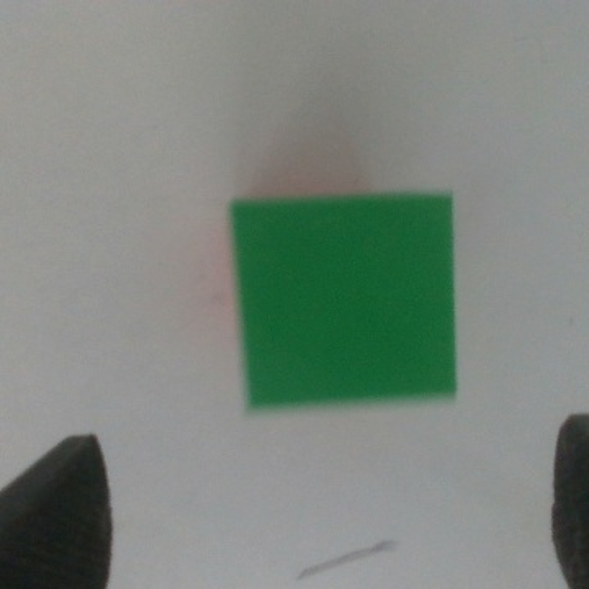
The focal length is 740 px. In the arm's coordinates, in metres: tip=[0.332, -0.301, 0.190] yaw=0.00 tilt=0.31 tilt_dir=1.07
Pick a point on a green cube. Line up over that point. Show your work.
Green cube: at (344, 259)
Spot straight below the gripper: (302, 418)
Error right in the image ≈ 0.010 m
Error up in the image ≈ 0.035 m
Image right, in the arm's axes = (cos(yaw), sin(yaw)) = (cos(0.00), sin(0.00)) = (1.000, 0.000)
Image up, in the arm's axes = (-sin(yaw), cos(yaw)) = (0.000, 1.000)
Move = error right × image right + error up × image up = 0.010 × (1.000, 0.000) + 0.035 × (0.000, 1.000) = (0.010, 0.035) m
New position = tip + move = (0.332, -0.301) + (0.010, 0.035) = (0.342, -0.266) m
Distance to move = √(0.010² + 0.035²) = 0.036 m
Lined up to begin with (within 0.02 m)? 0.036 ≥ 0.02, so no
